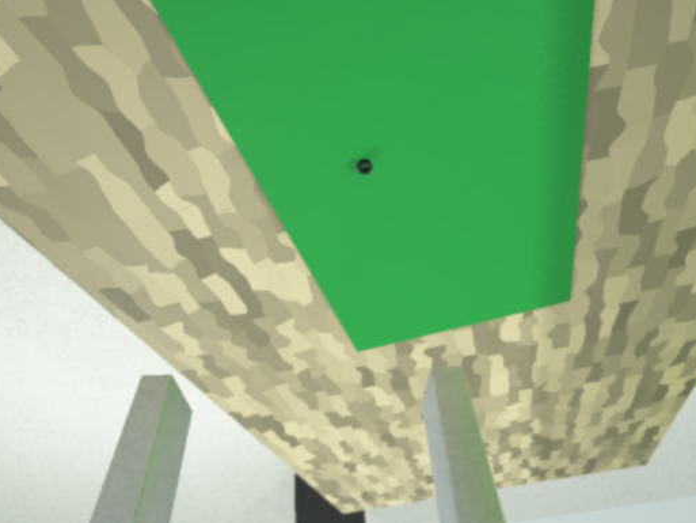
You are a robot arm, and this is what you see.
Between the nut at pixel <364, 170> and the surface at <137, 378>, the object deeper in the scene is the surface at <137, 378>.
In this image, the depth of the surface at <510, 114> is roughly 0.311 meters.
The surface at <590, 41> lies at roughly 0.281 meters from the camera.
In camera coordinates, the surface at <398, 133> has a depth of 0.314 meters.
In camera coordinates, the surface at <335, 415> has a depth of 0.623 meters.
